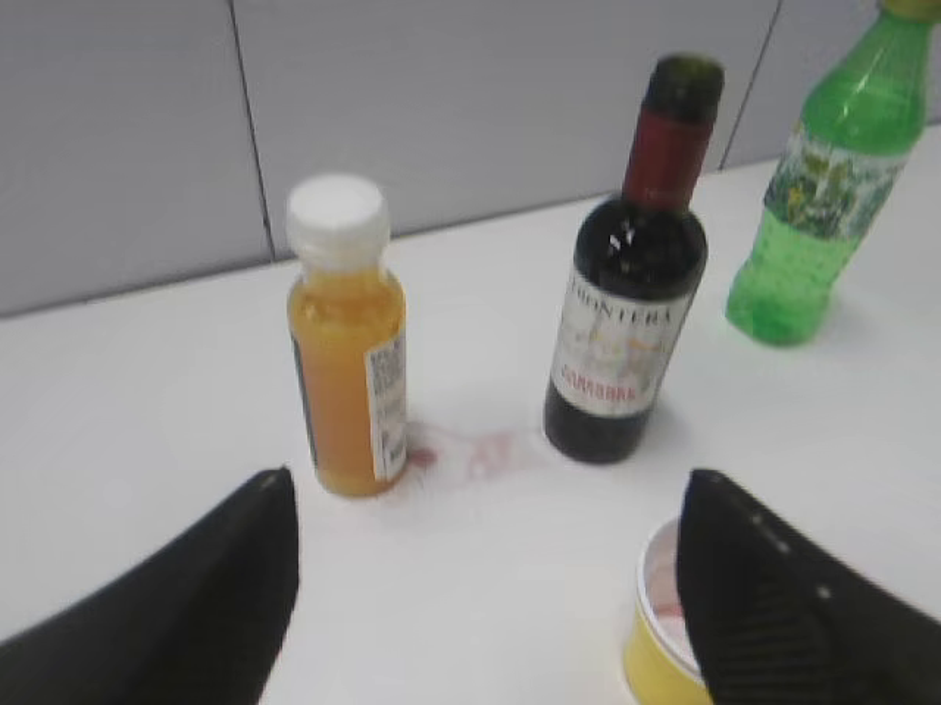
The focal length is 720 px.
the bottle at [638, 263] width (m): 0.057
